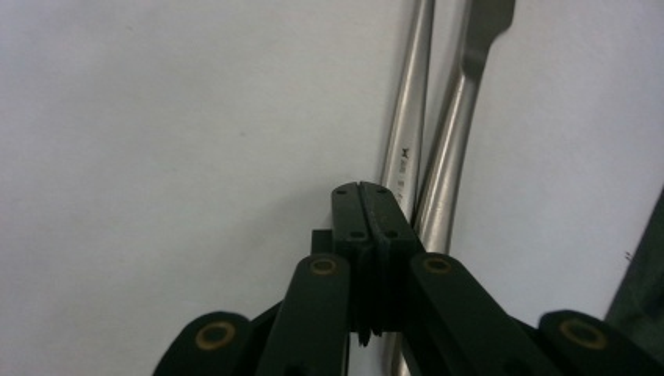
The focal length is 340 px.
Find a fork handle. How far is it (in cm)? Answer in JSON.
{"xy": [407, 101], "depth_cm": 12.2}
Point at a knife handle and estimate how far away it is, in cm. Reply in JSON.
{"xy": [454, 141], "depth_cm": 12.3}
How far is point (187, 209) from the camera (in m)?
0.103
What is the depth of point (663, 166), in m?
0.141
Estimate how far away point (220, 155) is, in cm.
10.7
